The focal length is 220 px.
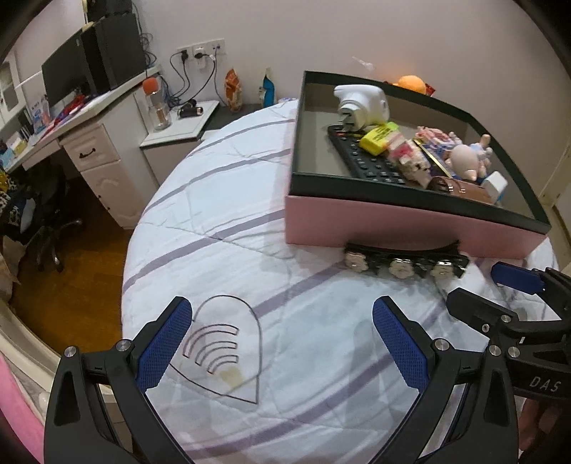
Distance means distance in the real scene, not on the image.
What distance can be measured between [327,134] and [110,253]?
4.255ft

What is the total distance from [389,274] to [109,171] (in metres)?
1.025

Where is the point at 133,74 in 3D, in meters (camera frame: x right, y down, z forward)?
(-0.673, -0.734, 0.630)

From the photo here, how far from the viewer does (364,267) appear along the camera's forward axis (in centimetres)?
13.2

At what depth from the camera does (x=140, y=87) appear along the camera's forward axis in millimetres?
669

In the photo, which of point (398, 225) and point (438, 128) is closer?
point (398, 225)

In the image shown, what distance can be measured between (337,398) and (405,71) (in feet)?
4.279

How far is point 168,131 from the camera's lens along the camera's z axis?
2.663ft

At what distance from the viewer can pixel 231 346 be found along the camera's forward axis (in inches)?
4.36

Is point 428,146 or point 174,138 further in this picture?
point 174,138

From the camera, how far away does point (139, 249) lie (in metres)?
0.149

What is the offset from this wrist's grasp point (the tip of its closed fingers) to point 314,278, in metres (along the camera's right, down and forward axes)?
(0.022, -0.007, 0.005)

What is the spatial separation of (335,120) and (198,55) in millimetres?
987

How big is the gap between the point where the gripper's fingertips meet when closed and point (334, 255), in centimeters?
4.5

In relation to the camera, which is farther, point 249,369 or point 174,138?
point 174,138

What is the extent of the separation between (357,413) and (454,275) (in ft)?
0.349

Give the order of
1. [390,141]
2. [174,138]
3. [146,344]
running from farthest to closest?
[174,138], [390,141], [146,344]

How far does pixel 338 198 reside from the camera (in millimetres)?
114

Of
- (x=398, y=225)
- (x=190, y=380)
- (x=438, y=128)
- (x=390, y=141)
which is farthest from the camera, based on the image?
(x=438, y=128)

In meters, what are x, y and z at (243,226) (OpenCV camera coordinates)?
(-0.026, -0.006, 0.158)

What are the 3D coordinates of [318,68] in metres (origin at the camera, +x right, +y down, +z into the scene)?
(0.184, -0.808, 0.832)

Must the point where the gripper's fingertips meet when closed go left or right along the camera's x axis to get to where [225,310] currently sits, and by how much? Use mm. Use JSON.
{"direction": "left", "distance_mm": 33}

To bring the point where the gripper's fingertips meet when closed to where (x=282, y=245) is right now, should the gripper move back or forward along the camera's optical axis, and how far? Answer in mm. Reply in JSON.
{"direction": "forward", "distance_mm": 19}

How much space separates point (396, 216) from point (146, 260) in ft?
0.566

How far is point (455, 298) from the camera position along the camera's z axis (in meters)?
0.101

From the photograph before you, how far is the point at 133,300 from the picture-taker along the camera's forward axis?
124 millimetres

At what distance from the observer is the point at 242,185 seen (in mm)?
183
